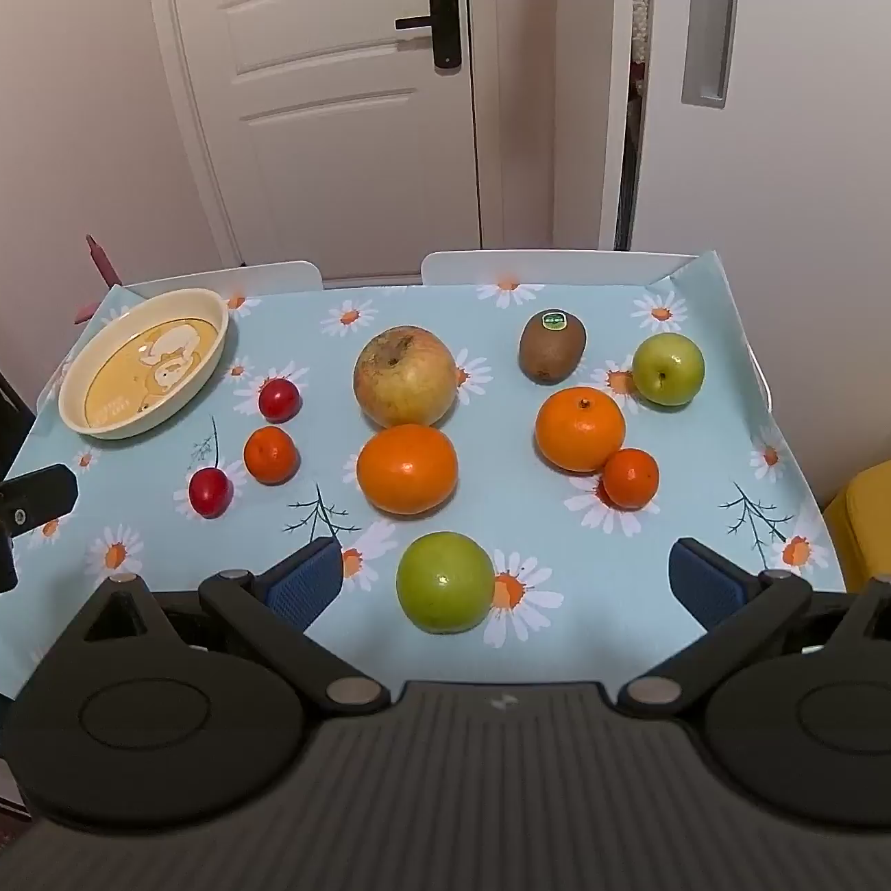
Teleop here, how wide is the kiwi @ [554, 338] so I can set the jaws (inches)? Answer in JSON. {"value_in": 2}
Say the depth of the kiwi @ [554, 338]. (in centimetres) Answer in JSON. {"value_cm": 38}
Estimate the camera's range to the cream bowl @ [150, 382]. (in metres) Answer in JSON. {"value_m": 0.40}
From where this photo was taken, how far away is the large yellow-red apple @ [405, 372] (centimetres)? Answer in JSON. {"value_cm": 32}
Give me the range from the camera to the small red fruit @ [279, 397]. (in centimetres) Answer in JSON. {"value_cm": 36}
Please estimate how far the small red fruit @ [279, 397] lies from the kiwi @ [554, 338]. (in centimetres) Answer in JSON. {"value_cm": 21}
